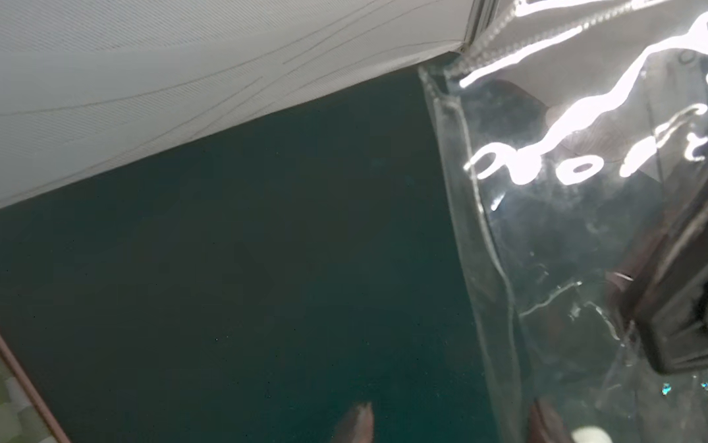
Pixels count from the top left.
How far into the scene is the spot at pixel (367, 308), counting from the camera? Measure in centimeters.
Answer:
39.7cm
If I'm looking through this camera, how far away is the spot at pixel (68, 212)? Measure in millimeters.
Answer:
440mm
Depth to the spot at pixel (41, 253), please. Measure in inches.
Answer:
16.3in
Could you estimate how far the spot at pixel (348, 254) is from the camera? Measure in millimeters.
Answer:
434mm
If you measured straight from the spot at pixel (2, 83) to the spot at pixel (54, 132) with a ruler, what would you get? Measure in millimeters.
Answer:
51mm
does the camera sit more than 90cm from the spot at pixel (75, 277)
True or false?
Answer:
false
